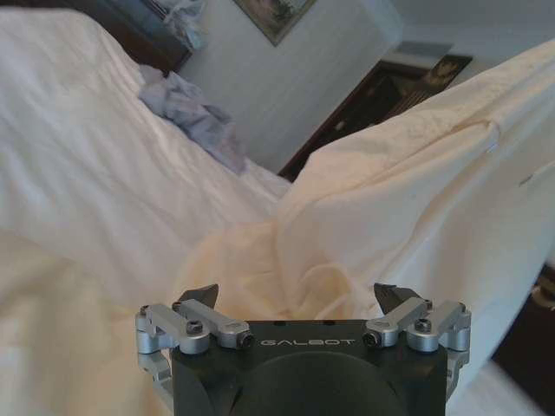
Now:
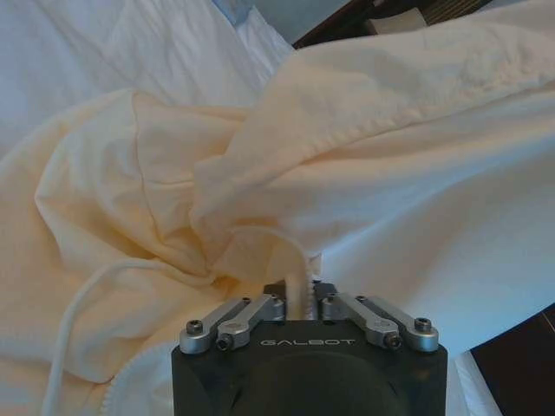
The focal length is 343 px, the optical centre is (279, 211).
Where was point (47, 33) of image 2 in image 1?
[148, 214]
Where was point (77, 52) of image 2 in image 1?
[164, 221]
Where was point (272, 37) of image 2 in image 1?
[264, 174]
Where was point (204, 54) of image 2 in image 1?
[228, 201]
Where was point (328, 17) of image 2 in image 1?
[301, 147]
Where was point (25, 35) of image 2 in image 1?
[139, 218]
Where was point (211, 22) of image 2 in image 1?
[225, 178]
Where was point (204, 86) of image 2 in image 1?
[235, 224]
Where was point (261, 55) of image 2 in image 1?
[262, 190]
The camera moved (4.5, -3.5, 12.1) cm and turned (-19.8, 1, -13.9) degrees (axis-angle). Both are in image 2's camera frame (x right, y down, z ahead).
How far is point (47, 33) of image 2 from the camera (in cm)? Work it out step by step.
Match in image 1: (148, 214)
Lens distortion: small
Corrected for the turn = (148, 214) rotated by (19.8, -1, 13.9) degrees = (149, 55)
Disparity in x = 149 − 47 = 102 px
Pixels from centre = 149 − 279 = -130 px
Depth = (focal length × move right − pixels from centre × move ahead) / disparity = (343 × 4.5 − (-130) × 12.1) / 102 = (1543.5 − (-1573)) / 102 = 3116.5 / 102 = 30.6 cm
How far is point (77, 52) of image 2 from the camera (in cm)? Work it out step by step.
Match in image 1: (164, 221)
Lens distortion: small
Corrected for the turn = (164, 221) rotated by (19.8, -1, 13.9) degrees = (166, 68)
Disparity in x = 166 − 77 = 89 px
Pixels from centre = 166 − 279 = -113 px
Depth = (focal length × move right − pixels from centre × move ahead) / disparity = (343 × 4.5 − (-113) × 12.1) / 89 = (1543.5 − (-1367.3)) / 89 = 2910.8 / 89 = 32.7 cm
